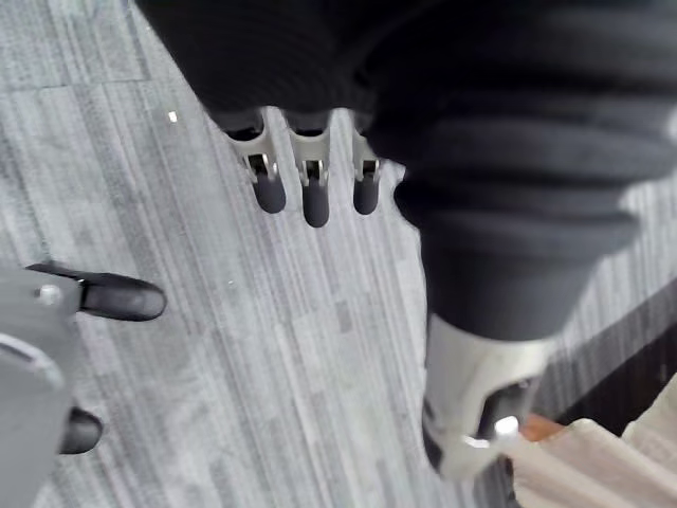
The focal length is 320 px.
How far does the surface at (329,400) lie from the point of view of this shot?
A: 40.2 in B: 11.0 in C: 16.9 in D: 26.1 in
D
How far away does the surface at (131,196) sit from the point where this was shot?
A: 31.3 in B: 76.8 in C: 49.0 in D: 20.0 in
D
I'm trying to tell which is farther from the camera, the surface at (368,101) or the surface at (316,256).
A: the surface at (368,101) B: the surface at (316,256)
B
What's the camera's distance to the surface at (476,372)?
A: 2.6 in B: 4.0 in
A
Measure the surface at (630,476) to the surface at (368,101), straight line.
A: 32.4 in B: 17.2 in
A
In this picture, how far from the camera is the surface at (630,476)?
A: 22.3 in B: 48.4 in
A
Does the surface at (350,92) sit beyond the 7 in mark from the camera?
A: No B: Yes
A
